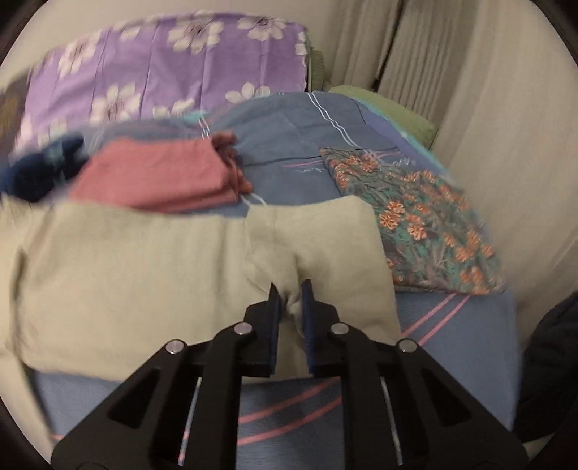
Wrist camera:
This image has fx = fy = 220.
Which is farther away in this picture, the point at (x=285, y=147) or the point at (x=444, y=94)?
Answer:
point at (x=444, y=94)
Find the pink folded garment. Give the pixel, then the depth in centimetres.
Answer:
(x=162, y=177), 18.0 centimetres
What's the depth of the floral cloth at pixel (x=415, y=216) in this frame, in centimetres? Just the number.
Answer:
18.8
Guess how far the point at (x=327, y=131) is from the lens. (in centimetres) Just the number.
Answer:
46.9
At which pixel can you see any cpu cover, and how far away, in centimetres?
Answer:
Not found
